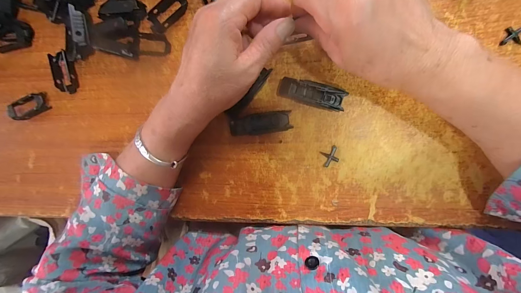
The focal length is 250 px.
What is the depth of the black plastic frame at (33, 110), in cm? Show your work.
Edges: (7, 114), (47, 96)
Physical size ~ 5.3 cm
Size in the image = sqrt((47 - 7)**2 + (114 - 96)**2) = 44 px
Distance from the camera = focal length * physical size / size in the image = 250 * 5.3 / 44 = 30.1 cm
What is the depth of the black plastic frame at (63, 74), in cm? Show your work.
Edges: (61, 49), (72, 94)
Physical size ~ 5.6 cm
Size in the image = sqrt((72 - 61)**2 + (94 - 49)**2) = 46 px
Distance from the camera = focal length * physical size / size in the image = 250 * 5.6 / 46 = 30.4 cm
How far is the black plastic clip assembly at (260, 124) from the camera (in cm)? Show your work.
Edges: (229, 128), (289, 119)
Physical size ~ 6.5 cm
Size in the image = sqrt((289 - 229)**2 + (128 - 119)**2) = 61 px
Distance from the camera = focal length * physical size / size in the image = 250 * 6.5 / 61 = 26.6 cm
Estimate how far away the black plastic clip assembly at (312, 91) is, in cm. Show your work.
Edges: (278, 85), (343, 101)
Physical size ~ 6.9 cm
Size in the image = sqrt((343 - 278)**2 + (101 - 85)**2) = 67 px
Distance from the camera = focal length * physical size / size in the image = 250 * 6.9 / 67 = 25.7 cm
